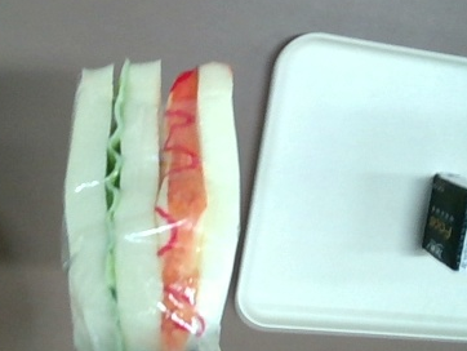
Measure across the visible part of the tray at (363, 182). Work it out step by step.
True size ≈ 26.8 cm
Edge pixels: (417, 338), (463, 58)
Size in the image = √((463 - 417)² + (338 - 58)²) = 284 px
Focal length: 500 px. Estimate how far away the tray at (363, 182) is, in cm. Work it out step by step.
Distance = focal length · true size / size in the image = 500 · 26.8 / 284 = 47.2 cm
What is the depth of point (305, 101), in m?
0.420
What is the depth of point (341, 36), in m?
0.415
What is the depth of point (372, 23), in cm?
41.5
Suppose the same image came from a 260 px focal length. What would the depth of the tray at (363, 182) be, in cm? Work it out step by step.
Distance = focal length · true size / size in the image = 260 · 26.8 / 284 = 24.5 cm
